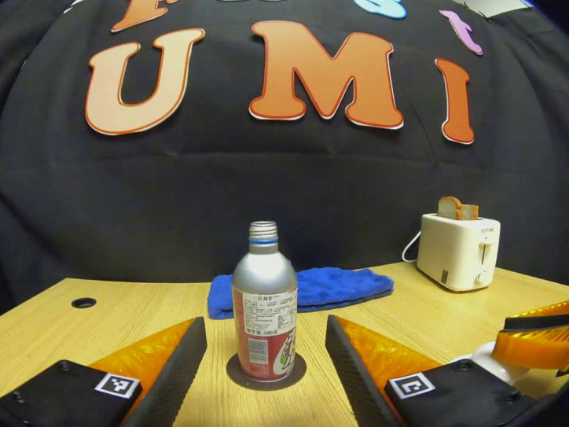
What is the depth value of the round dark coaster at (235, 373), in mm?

222 mm.

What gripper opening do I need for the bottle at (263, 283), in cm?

5.4 cm.

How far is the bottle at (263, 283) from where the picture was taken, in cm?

19.3 cm.

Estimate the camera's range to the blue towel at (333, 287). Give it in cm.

42.4 cm.

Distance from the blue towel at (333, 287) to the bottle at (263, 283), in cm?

27.9 cm.

